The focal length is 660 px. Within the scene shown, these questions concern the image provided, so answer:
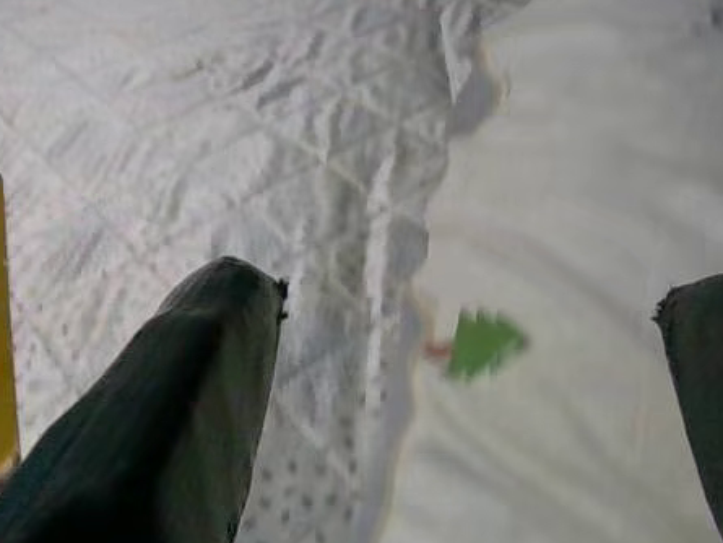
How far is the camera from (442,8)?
85.6 cm

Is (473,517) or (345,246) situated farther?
(345,246)

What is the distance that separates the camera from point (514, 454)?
26.4cm

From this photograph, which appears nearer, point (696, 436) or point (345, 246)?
point (696, 436)

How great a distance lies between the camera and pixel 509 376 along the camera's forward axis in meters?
0.284

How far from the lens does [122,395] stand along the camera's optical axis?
0.067 meters

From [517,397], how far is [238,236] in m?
0.366

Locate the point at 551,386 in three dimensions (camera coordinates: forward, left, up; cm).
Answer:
(26.9, -7.9, -4.7)

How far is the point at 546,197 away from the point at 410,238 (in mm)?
232

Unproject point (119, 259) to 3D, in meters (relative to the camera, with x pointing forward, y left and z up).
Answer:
(0.588, 0.206, 0.010)

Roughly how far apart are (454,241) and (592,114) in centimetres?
10.5

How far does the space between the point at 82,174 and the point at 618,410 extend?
1.973ft

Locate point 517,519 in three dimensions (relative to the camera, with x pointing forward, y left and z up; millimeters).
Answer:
(253, -60, -96)

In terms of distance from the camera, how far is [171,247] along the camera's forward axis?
58.9 cm

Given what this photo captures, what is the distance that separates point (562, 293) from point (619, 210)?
0.051 meters

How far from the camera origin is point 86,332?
1.742ft

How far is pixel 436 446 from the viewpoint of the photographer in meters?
0.288

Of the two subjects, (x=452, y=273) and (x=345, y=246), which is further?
(x=345, y=246)

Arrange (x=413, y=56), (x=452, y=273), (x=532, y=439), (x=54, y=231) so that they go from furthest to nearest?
(x=413, y=56), (x=54, y=231), (x=452, y=273), (x=532, y=439)

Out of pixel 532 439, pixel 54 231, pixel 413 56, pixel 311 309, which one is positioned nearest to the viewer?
pixel 532 439

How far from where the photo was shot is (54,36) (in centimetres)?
96.2

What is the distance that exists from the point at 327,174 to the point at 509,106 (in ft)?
0.830

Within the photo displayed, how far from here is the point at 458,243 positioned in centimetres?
36.2
